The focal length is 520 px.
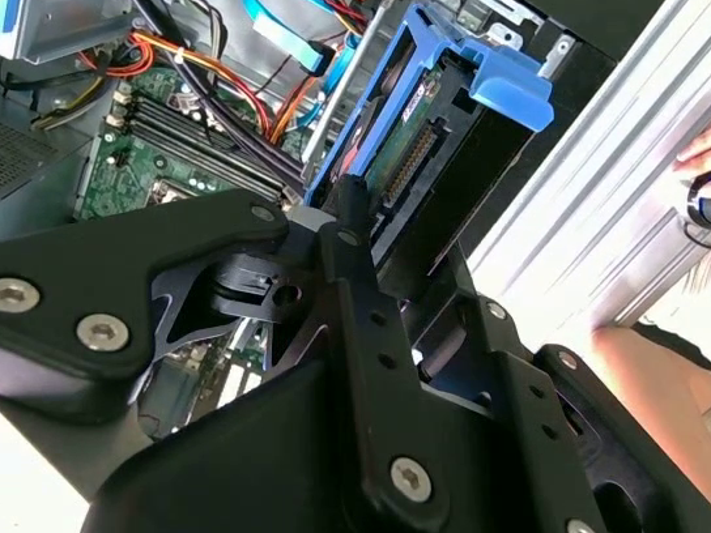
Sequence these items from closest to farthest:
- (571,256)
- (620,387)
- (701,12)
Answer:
(701,12)
(620,387)
(571,256)

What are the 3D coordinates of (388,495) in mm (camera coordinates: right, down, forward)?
(4, 27, 61)

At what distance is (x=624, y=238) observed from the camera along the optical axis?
47.0 cm

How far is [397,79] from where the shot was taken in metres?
0.158

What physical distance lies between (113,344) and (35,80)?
43.2 centimetres

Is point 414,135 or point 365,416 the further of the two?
point 414,135

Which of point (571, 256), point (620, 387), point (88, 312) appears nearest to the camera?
point (88, 312)

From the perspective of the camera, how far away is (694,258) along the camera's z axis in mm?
475

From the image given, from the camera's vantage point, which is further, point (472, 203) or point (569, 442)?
point (472, 203)

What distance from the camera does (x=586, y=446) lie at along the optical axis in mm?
104

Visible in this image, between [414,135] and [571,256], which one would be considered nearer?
[414,135]

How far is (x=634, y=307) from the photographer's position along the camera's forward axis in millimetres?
509

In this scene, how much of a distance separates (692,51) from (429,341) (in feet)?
1.282

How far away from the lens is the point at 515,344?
0.116 metres

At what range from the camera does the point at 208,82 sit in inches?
13.28

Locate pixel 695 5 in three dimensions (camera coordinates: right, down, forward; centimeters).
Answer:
(24.9, -19.1, 37.3)

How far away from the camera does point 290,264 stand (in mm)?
113

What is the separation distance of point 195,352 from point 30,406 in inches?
18.35

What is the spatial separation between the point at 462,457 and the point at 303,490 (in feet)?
0.093

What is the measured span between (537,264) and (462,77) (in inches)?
15.57

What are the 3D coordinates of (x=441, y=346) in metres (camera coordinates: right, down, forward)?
(0.022, 0.020, 0.131)

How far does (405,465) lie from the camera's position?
0.217ft

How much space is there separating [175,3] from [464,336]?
0.355 metres
